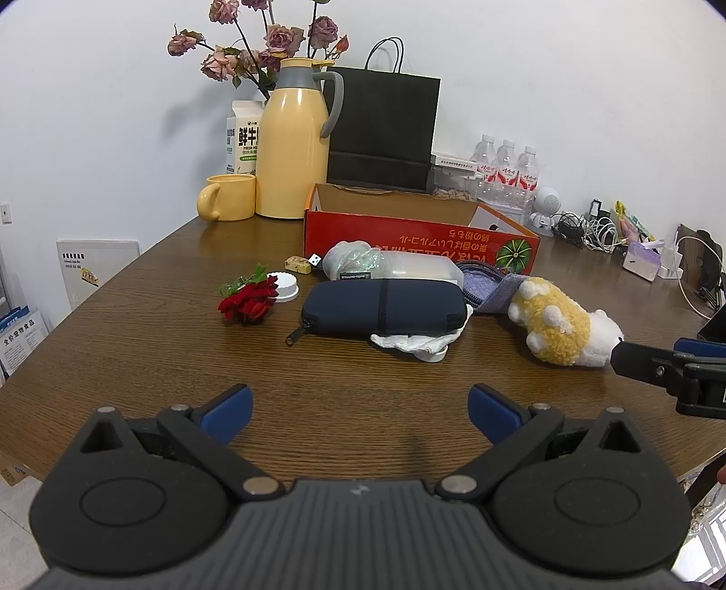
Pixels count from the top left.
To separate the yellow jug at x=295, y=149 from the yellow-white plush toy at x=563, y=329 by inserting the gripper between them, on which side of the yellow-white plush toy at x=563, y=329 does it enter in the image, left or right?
Left.

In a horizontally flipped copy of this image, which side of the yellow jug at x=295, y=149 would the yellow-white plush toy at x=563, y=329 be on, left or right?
Left.

